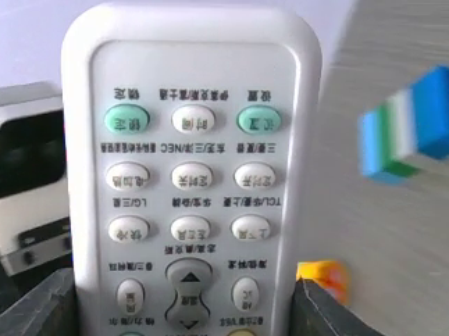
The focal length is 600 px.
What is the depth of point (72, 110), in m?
0.11
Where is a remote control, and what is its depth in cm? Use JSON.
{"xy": [189, 78], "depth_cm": 11.2}
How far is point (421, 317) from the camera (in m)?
0.48
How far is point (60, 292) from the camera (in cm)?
12.6
